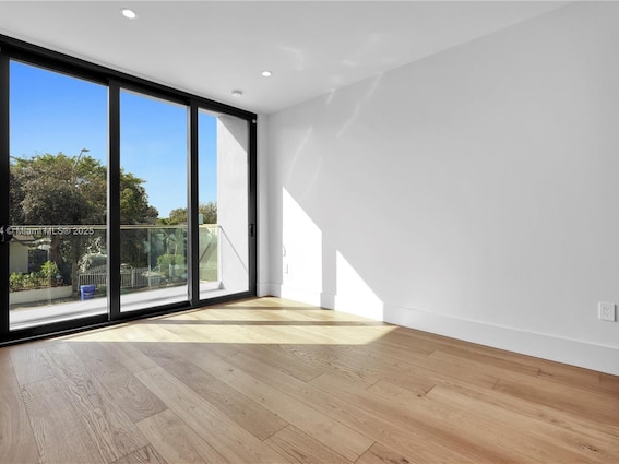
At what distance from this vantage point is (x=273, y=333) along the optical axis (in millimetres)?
2963

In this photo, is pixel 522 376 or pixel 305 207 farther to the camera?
pixel 305 207

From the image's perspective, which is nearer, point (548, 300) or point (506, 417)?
point (506, 417)

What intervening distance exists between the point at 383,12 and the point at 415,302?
7.62ft

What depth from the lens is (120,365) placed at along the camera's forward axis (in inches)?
88.9

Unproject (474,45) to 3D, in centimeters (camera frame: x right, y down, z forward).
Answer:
(131, -148, 273)

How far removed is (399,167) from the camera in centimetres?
318

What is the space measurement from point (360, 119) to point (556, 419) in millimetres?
2808

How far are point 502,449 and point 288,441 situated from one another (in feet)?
3.01

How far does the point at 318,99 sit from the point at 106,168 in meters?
2.31

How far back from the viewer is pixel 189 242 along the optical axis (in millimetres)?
3757

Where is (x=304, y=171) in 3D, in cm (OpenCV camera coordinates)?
(-7, -71, 404)

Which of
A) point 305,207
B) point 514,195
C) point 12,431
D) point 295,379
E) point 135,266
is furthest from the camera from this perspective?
point 305,207

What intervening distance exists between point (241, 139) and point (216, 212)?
1023mm

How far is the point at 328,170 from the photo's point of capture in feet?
12.4

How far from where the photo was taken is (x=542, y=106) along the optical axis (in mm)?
2425

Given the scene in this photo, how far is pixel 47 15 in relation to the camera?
233 centimetres

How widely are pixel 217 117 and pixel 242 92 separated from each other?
68cm

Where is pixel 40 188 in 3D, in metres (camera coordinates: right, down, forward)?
(-2.26, -0.37, 2.82)

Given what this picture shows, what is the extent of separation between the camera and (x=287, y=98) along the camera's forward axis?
155 inches

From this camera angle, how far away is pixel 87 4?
2.24 meters

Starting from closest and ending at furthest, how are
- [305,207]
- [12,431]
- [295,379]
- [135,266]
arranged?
1. [12,431]
2. [295,379]
3. [135,266]
4. [305,207]

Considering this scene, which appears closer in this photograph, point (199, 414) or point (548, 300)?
point (199, 414)
